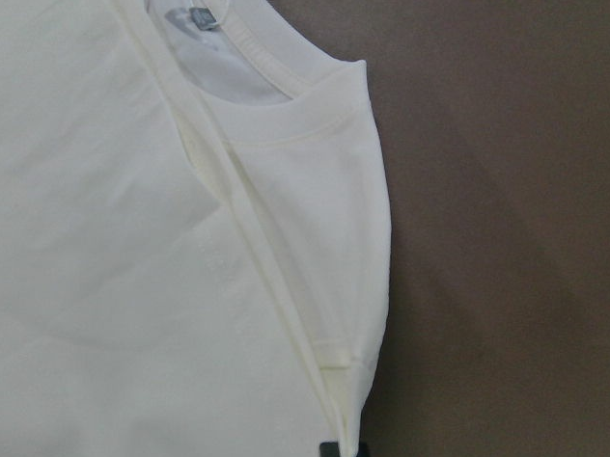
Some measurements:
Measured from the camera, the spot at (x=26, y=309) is 0.23 meters away.
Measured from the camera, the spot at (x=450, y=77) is 0.22 meters away.
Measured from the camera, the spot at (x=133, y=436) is 0.21 meters away.
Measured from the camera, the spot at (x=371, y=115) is 0.22 meters away.
